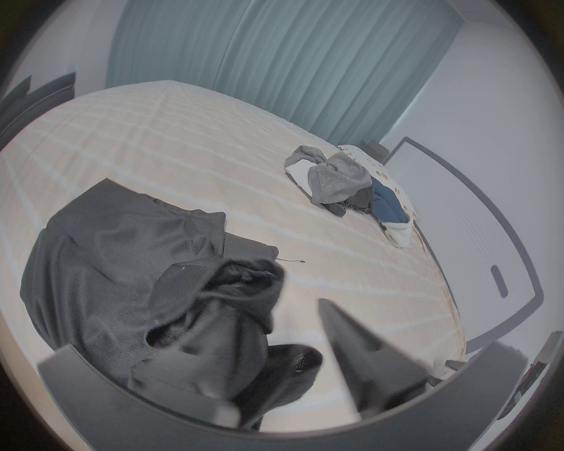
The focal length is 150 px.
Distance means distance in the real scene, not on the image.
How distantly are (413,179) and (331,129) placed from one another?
35.36 inches

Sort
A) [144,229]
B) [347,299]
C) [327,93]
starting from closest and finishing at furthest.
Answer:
[144,229]
[347,299]
[327,93]

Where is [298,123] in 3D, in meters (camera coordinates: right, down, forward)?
(0.168, -0.977, 1.294)

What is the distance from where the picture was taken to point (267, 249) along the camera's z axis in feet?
0.627

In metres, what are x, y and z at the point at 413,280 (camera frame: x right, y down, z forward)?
(0.405, 0.168, 0.362)

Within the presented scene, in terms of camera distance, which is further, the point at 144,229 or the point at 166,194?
the point at 166,194

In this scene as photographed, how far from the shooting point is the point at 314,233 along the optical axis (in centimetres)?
28.2

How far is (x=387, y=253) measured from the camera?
1.244 ft

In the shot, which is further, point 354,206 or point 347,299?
point 354,206

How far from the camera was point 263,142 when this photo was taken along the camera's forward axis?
18.27 inches

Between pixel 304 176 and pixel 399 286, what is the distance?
363mm

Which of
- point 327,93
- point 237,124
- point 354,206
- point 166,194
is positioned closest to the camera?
point 166,194

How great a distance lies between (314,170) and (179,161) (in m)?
0.281

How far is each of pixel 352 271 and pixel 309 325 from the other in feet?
0.470

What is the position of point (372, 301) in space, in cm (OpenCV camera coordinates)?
(16.9, 14.0, 23.9)

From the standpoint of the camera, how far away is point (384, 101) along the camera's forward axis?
3.334ft

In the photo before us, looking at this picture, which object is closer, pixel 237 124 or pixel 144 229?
pixel 144 229

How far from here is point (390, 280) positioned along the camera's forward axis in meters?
0.304

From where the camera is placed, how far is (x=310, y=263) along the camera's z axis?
23.3cm

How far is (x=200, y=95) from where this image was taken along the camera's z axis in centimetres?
62.6

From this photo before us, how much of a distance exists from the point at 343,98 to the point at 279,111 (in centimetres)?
60.3

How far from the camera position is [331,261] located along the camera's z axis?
25.7 cm

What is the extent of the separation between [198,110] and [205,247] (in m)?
0.580
